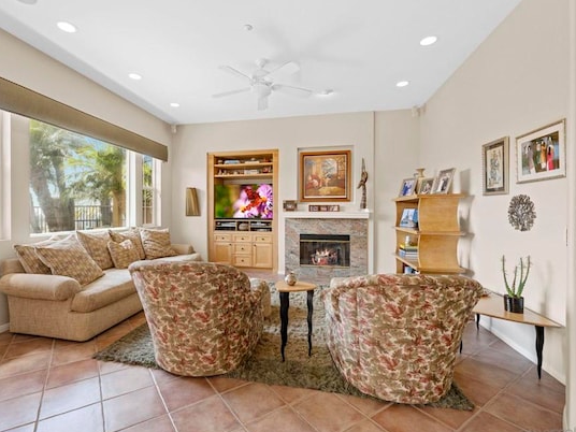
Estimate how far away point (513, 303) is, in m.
2.16
